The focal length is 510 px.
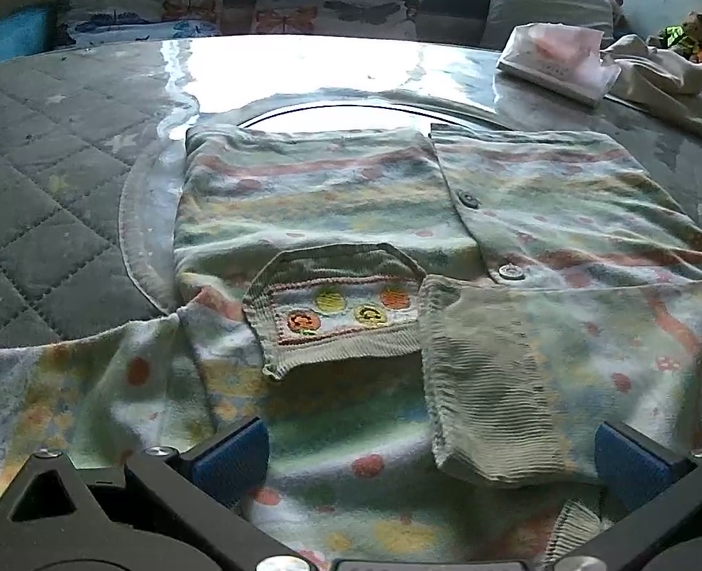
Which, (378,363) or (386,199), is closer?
(378,363)

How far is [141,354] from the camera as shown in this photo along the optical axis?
0.540 ft

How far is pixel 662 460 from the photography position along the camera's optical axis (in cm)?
8.8

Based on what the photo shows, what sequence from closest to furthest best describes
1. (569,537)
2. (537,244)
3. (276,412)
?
(569,537) < (276,412) < (537,244)

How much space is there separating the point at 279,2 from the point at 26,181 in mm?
1594

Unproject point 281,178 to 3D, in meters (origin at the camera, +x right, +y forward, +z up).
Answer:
(-0.042, 0.295, 0.063)

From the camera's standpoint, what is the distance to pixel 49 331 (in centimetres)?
19.0

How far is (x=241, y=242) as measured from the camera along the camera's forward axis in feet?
0.74

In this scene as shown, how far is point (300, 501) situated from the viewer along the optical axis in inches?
5.60

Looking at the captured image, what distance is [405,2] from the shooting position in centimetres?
166.1

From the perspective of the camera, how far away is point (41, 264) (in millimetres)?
219

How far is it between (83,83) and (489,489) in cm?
47.1

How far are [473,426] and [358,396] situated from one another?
4.1 cm

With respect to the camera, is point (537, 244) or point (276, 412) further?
point (537, 244)

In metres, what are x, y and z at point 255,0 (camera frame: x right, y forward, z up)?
(-0.377, 1.601, 1.008)

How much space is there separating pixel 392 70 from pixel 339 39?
125 millimetres

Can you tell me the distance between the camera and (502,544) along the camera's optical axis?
133mm

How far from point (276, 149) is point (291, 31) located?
4.990ft

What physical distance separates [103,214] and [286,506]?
19.2cm

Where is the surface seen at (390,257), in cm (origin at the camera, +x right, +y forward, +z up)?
(1.8, 23.3, 1.3)

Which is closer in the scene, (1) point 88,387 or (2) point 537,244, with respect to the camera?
(1) point 88,387

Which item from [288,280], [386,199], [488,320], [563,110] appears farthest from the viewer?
[563,110]

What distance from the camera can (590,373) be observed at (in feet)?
0.55
